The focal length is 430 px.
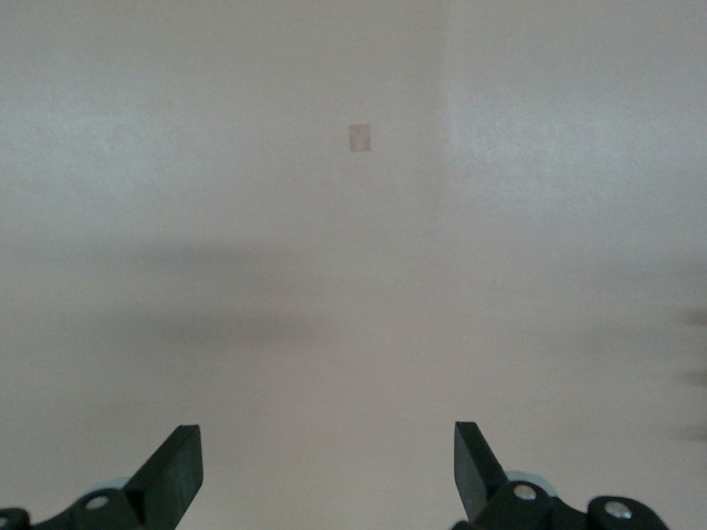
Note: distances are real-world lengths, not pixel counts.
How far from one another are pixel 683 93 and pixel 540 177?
17.5cm

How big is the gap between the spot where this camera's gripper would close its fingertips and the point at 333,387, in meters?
0.381

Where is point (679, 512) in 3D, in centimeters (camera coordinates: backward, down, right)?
(-55.4, 31.6, 42.0)

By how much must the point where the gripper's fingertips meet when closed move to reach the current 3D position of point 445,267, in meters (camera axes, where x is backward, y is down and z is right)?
(-0.342, -0.065, 0.115)

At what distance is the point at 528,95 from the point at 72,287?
0.584 m

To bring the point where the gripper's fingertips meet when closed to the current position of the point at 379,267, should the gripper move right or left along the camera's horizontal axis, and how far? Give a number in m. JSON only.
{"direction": "right", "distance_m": 0.037}

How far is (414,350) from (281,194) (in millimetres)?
246

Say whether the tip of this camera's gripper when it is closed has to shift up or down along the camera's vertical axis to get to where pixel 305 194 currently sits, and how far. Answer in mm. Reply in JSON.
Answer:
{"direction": "up", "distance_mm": 149}

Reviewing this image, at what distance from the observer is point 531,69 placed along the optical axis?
0.467 m

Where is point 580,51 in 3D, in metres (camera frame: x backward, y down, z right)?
(-0.463, -0.238, 0.244)

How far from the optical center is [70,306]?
0.526 m

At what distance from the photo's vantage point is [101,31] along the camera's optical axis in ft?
1.544

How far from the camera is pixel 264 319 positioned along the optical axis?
20.57 inches

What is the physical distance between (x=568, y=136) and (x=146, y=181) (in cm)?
48.7

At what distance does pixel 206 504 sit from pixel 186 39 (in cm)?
57.8

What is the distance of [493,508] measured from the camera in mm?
99

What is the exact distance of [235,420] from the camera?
546 mm

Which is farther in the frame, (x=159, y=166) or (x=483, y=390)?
(x=483, y=390)

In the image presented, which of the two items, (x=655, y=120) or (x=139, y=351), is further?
(x=139, y=351)

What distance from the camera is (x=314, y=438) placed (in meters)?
0.548

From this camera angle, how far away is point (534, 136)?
47.9cm

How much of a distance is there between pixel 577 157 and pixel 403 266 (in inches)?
9.12

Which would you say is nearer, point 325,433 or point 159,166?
point 159,166

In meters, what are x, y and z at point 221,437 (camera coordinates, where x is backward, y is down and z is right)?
(-0.551, 0.218, -0.175)

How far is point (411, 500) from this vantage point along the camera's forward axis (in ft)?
1.839
